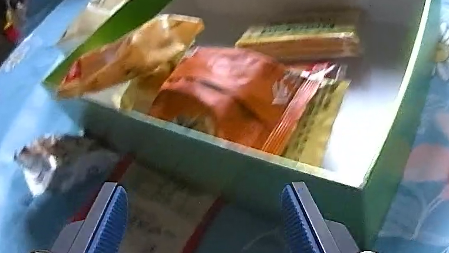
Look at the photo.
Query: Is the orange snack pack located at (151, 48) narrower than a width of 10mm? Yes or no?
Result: no
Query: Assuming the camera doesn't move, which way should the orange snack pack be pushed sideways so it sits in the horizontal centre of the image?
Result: right
